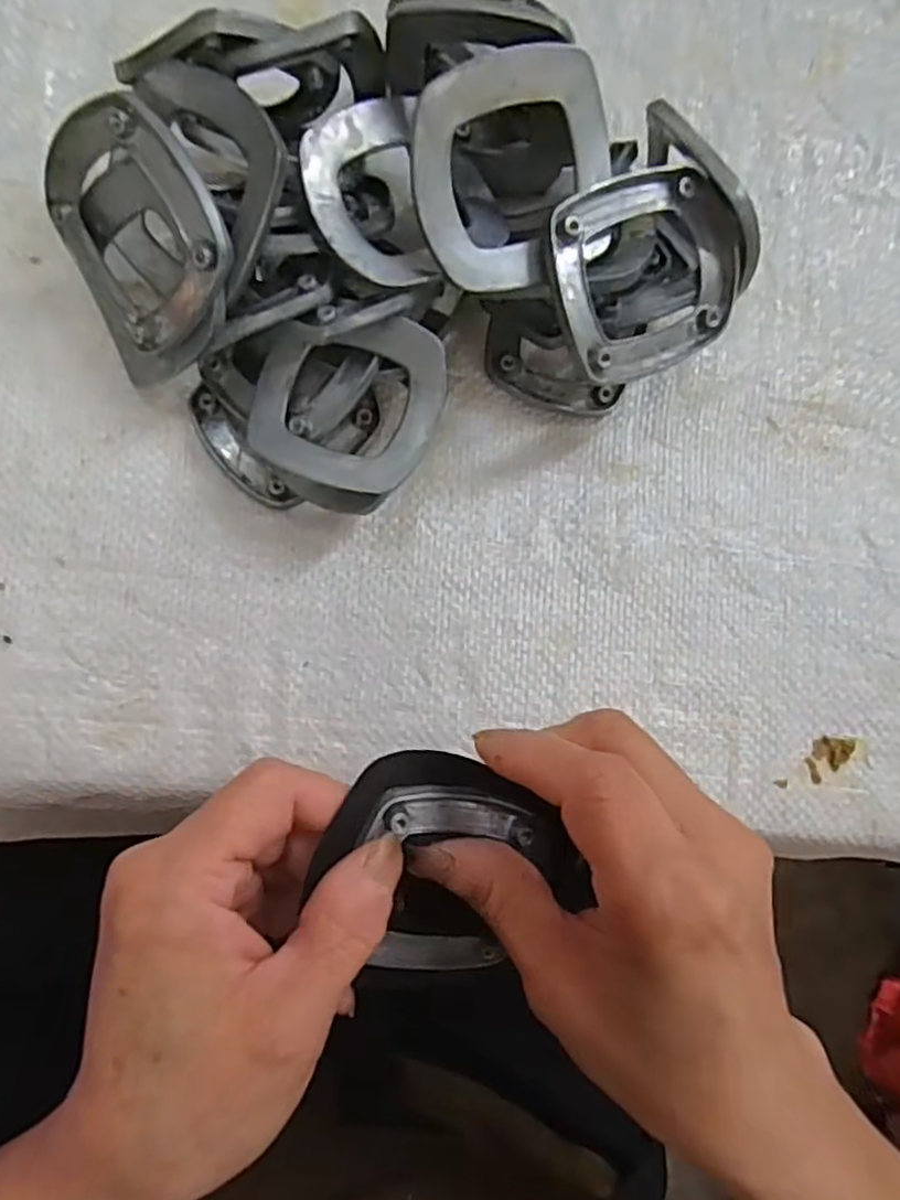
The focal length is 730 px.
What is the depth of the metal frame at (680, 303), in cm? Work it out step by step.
Edge pixels: (643, 169), (643, 378)
True size: about 6.5 cm
Apparent size = 378 - 169 = 209 px
Depth = focal length * true size / apparent size = 730 * 6.5 / 209 = 22.7 cm
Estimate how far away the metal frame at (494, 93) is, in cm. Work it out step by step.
Edge pixels: (513, 46), (513, 292)
True size: about 7.2 cm
Apparent size = 292 - 46 = 246 px
Depth = focal length * true size / apparent size = 730 * 7.2 / 246 = 21.4 cm
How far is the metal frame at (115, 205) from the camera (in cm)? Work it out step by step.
Edge pixels: (80, 106), (202, 352)
True size: about 8.6 cm
Apparent size = sqrt((202 - 80)^2 + (352 - 106)^2) = 275 px
Depth = focal length * true size / apparent size = 730 * 8.6 / 275 = 22.8 cm
